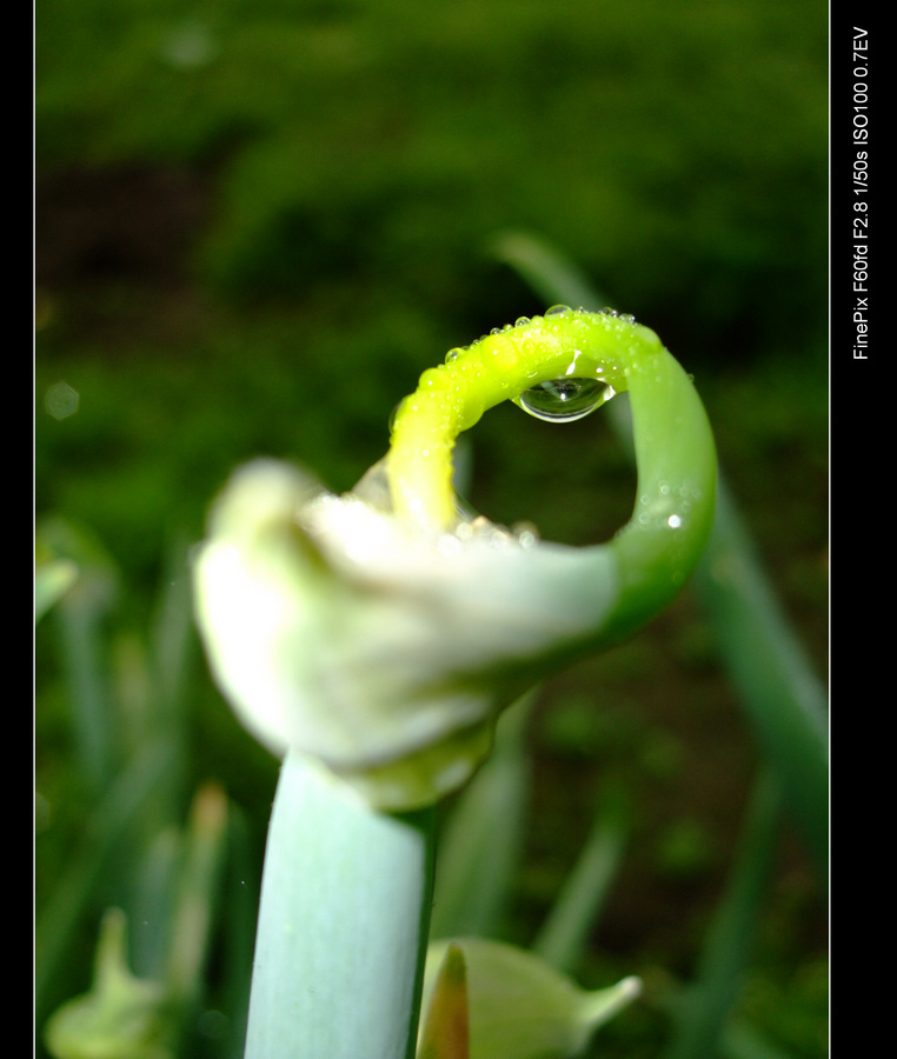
Would the pale bract at (383,626) make it through a 3 centimeters-wide passage?

Yes

how wide the loop of the stem is (cm)?

1.4 centimeters

Distance from the water droplet at (565,399) to the pale bract at (383,626) (cm)?

2.5 centimeters

